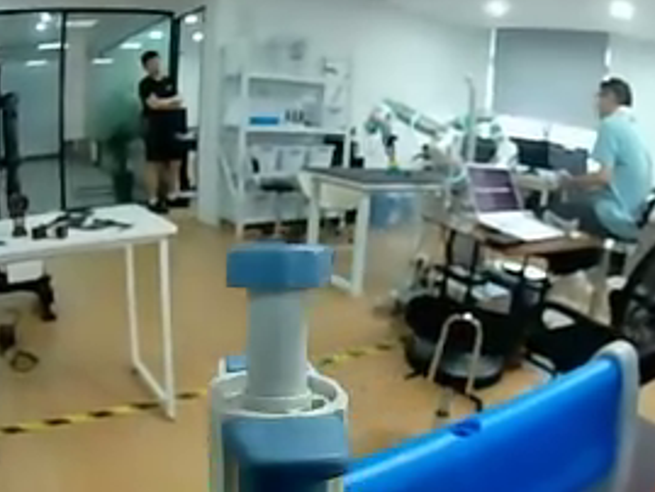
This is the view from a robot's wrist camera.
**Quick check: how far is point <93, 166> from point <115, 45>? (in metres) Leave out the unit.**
1.413

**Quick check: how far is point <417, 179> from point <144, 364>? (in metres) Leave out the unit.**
2.191

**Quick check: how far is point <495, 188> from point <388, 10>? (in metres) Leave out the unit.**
3.808

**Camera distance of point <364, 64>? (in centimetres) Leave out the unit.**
523.5

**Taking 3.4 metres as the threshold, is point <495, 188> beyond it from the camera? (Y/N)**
N

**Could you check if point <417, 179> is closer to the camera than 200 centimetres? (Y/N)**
N

